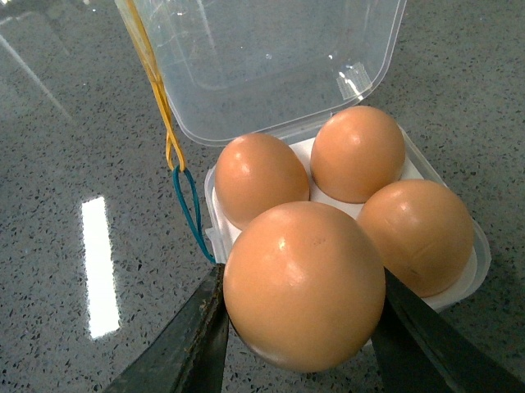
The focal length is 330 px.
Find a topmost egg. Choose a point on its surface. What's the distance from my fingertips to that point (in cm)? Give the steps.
Where the fingertips would meet: at (288, 273), depth: about 10.0 cm
Topmost egg: at (358, 151), depth: about 13.1 cm
Ahead = object depth - fingertip depth = 13.1 - 10.0 = 3.1 cm
Right of the fingertips: about 3.0 cm
Down from the fingertips: about -4.2 cm
Total distance = sqrt(ahead^2 + right^2 + down^2) = sqrt(3.1^2 + 3.0^2 + (-4.2)^2) = 6.0 cm
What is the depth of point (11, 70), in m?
0.320
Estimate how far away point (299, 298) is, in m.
0.070
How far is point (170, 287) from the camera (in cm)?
16.8
